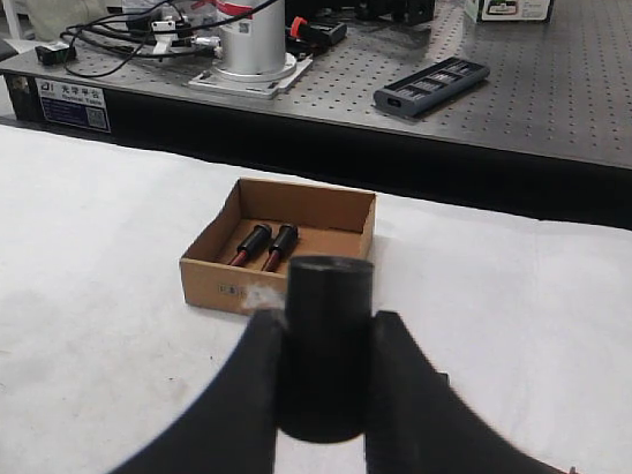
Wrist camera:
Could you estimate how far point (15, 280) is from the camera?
Roughly 0.541 m.

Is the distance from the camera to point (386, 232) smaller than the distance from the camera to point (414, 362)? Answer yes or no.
no

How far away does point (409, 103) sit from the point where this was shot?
0.699 m.

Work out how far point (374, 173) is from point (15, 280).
Close to 0.417 m.

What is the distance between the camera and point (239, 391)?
It's roughly 0.085 m from the lens.

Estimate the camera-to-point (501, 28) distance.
I'd estimate 1.014 m.

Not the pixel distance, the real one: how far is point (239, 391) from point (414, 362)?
Roughly 0.030 m.

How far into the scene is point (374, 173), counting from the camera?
0.715 m or so.

